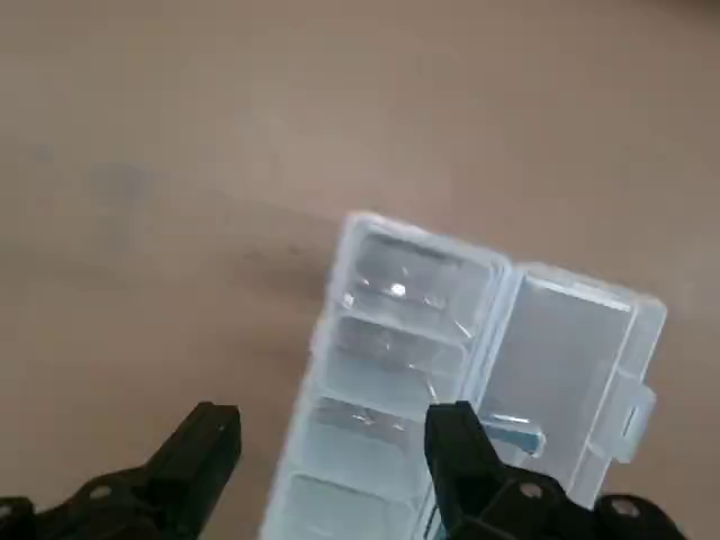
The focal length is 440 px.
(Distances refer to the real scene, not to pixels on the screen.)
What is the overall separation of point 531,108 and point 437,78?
8.2 centimetres

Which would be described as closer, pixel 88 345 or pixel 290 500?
pixel 290 500

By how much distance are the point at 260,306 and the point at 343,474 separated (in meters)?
0.151

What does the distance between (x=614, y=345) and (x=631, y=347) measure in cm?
1.5

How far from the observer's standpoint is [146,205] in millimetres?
366

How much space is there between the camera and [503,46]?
1.152 feet

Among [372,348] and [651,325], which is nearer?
[651,325]

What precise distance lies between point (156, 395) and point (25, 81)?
0.932 feet

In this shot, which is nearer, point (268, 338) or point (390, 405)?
point (390, 405)

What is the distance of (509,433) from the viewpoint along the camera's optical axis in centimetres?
30.1

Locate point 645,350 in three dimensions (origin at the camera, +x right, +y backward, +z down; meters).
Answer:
(0.198, -0.304, 0.053)

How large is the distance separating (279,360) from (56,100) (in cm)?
28.5

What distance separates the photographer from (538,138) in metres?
0.358

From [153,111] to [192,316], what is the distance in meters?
0.174

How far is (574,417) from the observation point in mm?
344

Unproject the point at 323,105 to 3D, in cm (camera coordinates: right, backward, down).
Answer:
(-3.3, -35.7, -13.9)

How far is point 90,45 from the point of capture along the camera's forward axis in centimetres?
35.3

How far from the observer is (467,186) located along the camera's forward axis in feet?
1.190

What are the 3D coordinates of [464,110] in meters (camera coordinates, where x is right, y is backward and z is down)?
(0.083, -0.357, -0.135)

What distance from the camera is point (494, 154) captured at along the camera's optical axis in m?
0.360

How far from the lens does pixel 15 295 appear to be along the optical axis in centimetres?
37.3
